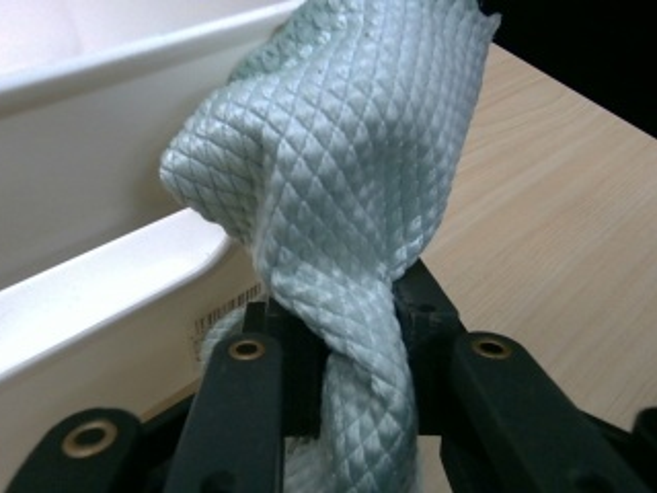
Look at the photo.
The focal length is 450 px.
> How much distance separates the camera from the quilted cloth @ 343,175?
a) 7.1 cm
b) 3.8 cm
a)
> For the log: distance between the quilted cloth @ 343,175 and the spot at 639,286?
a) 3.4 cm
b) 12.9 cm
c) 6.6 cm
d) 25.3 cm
d)
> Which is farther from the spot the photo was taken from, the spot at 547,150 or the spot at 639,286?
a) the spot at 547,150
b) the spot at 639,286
a)
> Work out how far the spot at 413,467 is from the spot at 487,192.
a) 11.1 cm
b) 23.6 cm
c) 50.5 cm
b)
